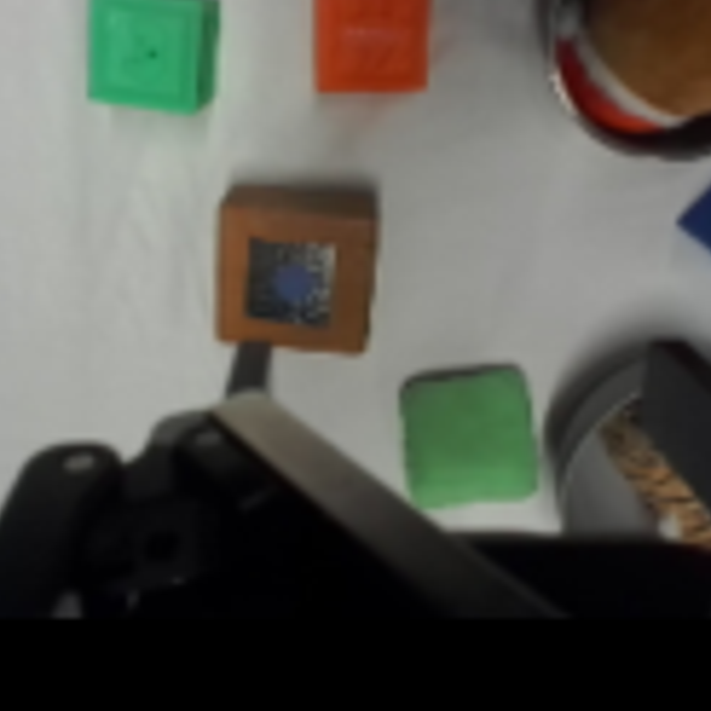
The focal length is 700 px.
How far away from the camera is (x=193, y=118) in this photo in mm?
388

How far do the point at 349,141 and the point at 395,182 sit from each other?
1.43 inches

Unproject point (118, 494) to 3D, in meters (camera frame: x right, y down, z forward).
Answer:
(-0.035, 0.020, 0.104)

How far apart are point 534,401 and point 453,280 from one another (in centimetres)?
10.2

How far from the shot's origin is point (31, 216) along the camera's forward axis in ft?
1.362

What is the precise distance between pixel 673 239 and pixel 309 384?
241 millimetres

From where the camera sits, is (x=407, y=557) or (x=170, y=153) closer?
(x=407, y=557)

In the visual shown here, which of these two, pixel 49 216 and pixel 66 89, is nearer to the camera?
pixel 66 89

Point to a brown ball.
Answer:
(696, 14)

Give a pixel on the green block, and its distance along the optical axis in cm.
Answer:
(153, 49), 32.8 cm

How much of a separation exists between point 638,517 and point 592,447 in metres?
0.062

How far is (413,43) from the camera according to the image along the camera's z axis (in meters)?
0.322

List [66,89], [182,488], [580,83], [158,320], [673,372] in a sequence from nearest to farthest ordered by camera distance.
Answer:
[182,488] < [673,372] < [580,83] < [66,89] < [158,320]

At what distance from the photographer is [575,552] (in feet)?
0.301

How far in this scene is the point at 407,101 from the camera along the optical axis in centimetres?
38.4

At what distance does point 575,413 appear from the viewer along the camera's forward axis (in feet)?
1.532

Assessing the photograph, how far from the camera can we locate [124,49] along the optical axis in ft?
1.076

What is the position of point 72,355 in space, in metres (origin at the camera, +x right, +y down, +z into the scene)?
(-0.188, 0.000, 0.458)

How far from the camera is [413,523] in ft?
0.284

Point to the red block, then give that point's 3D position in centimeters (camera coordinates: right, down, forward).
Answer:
(372, 31), at (0.9, -15.6, 32.0)
